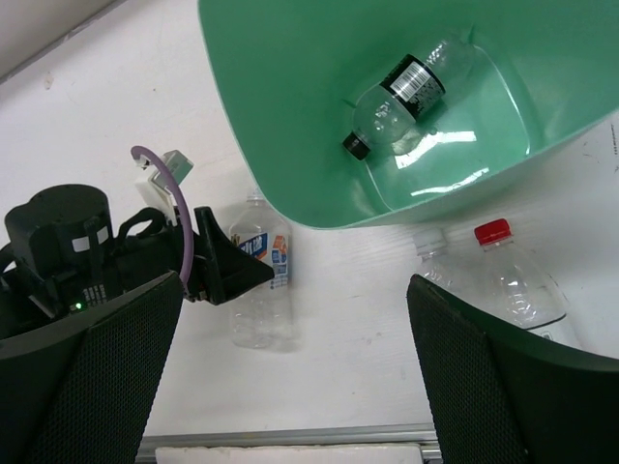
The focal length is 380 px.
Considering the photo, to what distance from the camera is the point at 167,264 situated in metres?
0.373

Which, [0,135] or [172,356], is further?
[0,135]

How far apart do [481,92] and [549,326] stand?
0.809 feet

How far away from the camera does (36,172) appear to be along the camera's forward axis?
708mm

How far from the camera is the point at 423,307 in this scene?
0.416 ft

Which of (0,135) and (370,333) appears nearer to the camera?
(370,333)

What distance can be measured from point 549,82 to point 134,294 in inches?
13.88

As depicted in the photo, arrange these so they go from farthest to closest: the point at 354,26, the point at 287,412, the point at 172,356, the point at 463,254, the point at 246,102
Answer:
the point at 172,356, the point at 287,412, the point at 463,254, the point at 354,26, the point at 246,102

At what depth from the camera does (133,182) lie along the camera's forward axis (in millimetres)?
608

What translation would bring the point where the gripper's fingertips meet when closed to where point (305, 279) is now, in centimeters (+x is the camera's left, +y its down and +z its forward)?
(0.0, 3.8, 34.0)

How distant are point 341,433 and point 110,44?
70.1 cm

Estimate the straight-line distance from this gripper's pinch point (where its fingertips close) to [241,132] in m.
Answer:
0.119

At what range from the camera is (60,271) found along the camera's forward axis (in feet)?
1.001

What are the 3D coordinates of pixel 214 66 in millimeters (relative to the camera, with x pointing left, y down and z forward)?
(59, -105, 231)

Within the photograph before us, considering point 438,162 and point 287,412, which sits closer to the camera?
point 438,162

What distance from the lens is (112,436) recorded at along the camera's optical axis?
99 millimetres

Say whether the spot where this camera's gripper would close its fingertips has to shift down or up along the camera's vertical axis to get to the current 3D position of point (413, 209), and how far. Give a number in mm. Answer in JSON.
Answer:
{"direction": "up", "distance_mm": 31}

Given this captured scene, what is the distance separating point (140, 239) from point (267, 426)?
1.026ft

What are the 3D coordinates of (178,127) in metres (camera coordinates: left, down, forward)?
(0.199, -0.168, 0.572)

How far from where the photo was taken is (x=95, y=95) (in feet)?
2.113

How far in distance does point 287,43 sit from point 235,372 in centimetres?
42.4

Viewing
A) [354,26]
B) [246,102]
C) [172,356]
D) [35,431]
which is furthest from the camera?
[172,356]

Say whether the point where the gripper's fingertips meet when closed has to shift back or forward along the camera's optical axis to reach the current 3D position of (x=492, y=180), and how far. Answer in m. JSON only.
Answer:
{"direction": "forward", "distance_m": 0.040}

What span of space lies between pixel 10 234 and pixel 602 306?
526mm

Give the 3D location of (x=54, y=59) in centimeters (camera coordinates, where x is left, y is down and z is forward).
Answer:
(46.8, -32.8, 68.7)

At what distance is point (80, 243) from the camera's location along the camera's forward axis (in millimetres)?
301

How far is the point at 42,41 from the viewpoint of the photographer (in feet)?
2.272
